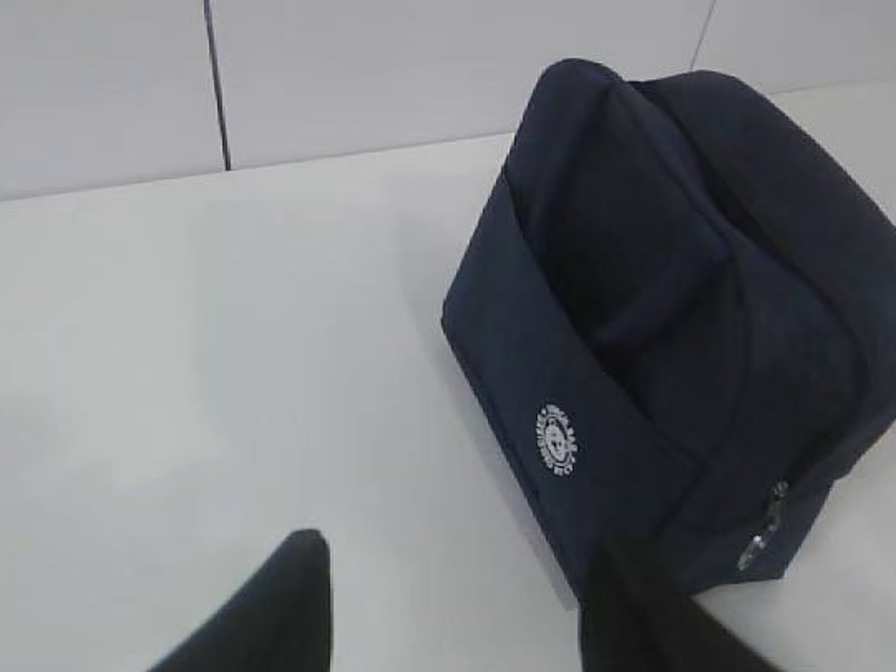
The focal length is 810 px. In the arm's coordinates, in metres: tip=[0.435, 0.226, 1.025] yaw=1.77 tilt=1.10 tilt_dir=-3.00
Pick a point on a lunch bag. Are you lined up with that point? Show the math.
Lunch bag: pixel (692, 317)
Spot straight below the gripper: below the image
Error right in the image ≈ 0.107 m
Error up in the image ≈ 0.174 m
Image right, in the arm's axes = (cos(yaw), sin(yaw)) = (cos(1.77), sin(1.77)) = (-0.198, 0.980)
Image up, in the arm's axes = (-sin(yaw), cos(yaw)) = (-0.980, -0.198)
Move = error right × image right + error up × image up = 0.107 × (-0.198, 0.980) + 0.174 × (-0.980, -0.198) = (-0.192, 0.070) m
New position = tip + move = (0.435, 0.226) + (-0.192, 0.070) = (0.243, 0.296) m
Length of the move = √((-0.192)² + 0.070²) = 0.204 m
Lined up (within 0.02 m)? 0.204 ≥ 0.02, so no
